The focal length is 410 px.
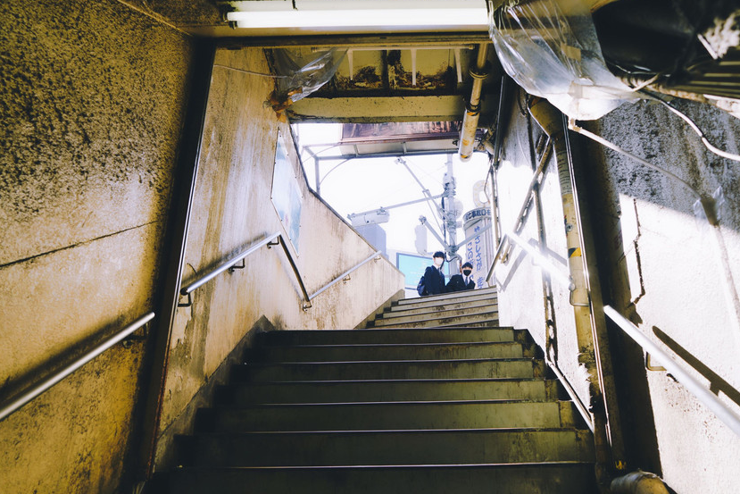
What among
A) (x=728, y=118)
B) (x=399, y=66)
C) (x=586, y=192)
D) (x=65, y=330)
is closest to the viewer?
(x=728, y=118)

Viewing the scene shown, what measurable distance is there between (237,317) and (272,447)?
1.20 meters

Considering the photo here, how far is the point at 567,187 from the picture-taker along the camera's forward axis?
2.22 meters

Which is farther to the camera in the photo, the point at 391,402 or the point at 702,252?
the point at 391,402

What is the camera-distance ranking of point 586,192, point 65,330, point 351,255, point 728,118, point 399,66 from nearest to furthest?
point 728,118 → point 65,330 → point 586,192 → point 399,66 → point 351,255

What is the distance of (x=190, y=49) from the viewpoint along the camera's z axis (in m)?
2.52

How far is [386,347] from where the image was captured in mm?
3180

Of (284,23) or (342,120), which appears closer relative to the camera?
(284,23)

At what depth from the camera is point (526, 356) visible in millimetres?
2983

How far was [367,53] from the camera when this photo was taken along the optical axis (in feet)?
13.7

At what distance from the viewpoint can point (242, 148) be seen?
10.6 feet

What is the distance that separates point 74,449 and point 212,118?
1902 mm

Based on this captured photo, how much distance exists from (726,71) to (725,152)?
524 millimetres

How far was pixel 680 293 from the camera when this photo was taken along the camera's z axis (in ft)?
4.60

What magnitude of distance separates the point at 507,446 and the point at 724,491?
0.98m

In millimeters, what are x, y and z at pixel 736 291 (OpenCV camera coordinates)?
(1077, 131, 1120)

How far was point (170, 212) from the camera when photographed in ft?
7.35

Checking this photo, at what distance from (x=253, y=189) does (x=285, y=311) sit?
4.57ft

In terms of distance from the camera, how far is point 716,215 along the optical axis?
119 cm

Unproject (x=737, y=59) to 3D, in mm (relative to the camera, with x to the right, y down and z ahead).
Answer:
(653, -332, 692)

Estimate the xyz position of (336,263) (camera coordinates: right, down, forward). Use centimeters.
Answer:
(-47, 24, 597)

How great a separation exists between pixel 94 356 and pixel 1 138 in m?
0.79

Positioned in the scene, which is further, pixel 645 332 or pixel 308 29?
pixel 308 29
